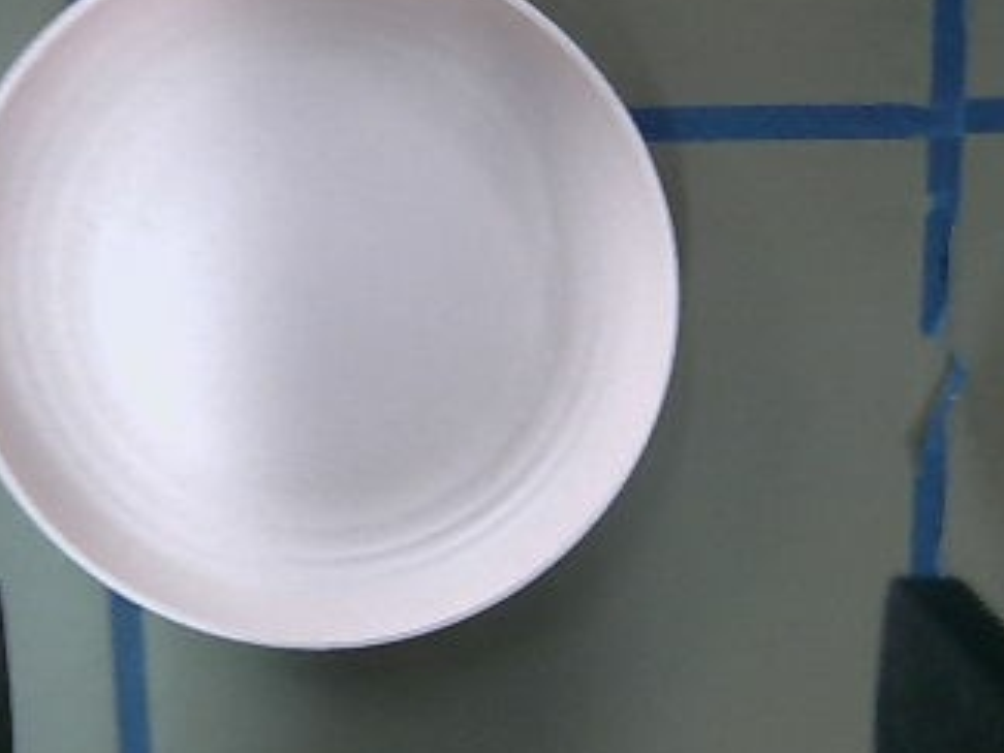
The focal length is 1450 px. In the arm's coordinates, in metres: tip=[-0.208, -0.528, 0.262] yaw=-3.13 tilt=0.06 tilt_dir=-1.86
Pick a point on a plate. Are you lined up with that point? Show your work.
Plate: pixel (305, 277)
Where the gripper would land: (381, 277)
Offset right in the picture ≈ -0.021 m
Offset up in the picture ≈ 0.000 m
Picture right, in the arm's axes = (cos(yaw), sin(yaw)) = (cos(-3.13), sin(-3.13)) = (-1.000, -0.012)
Picture up, in the arm's axes = (-sin(yaw), cos(yaw)) = (0.012, -1.000)
Move = offset right · picture right + offset up · picture up = -0.021 · (-1.000, -0.012) + 0.000 · (0.012, -1.000) = (0.021, 0.000) m
Target = tip + move = (-0.208, -0.528) + (0.021, 0.000) = (-0.187, -0.528) m
Length of the move = √(0.021² + 0.000²) = 0.021 m
Lined up (within 0.02 m)? 0.021 ≥ 0.02, so no
